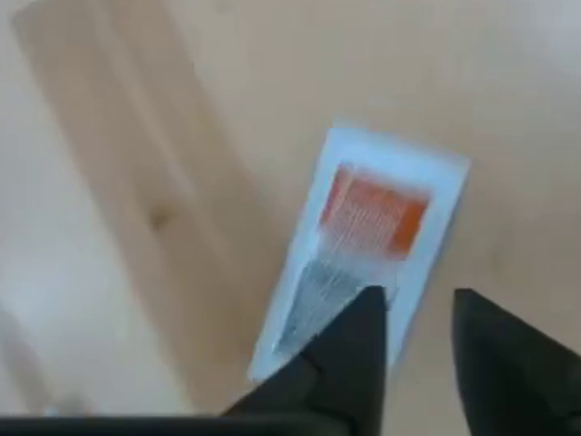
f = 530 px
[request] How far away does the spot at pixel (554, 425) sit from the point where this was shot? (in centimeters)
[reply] 5.6
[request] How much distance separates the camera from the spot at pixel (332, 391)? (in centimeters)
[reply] 6.4
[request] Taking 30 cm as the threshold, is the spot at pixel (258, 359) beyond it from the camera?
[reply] no
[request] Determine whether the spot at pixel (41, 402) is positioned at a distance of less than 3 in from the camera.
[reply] no
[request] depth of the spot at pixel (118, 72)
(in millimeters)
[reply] 129
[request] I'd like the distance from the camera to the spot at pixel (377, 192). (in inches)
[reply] 4.5
